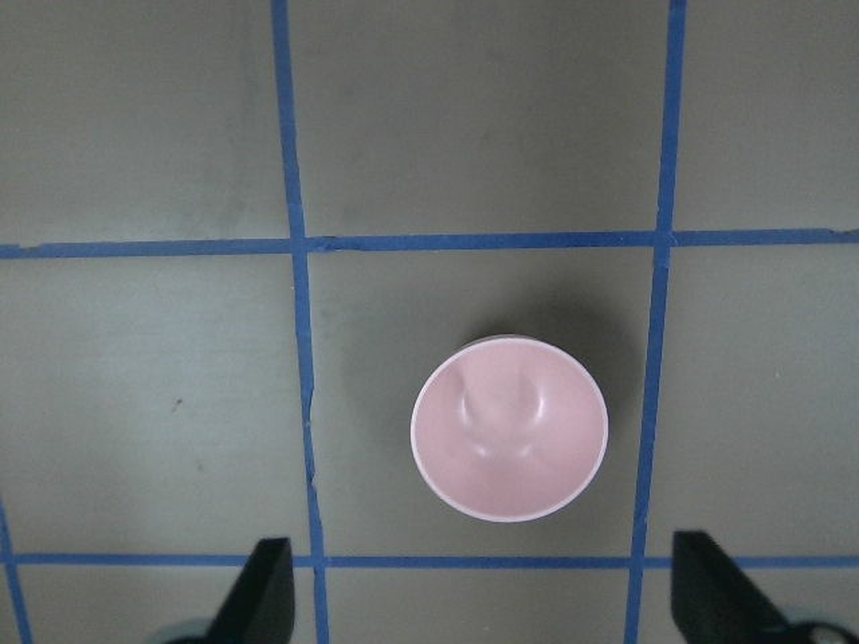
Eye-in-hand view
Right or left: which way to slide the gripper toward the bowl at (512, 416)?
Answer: right
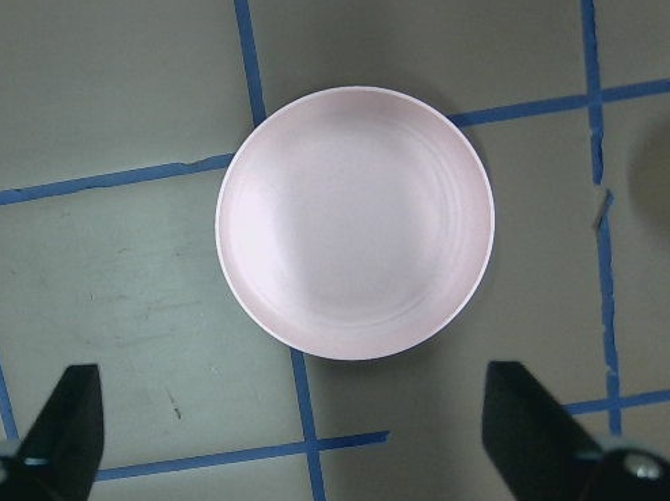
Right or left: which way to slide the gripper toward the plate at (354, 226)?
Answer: right
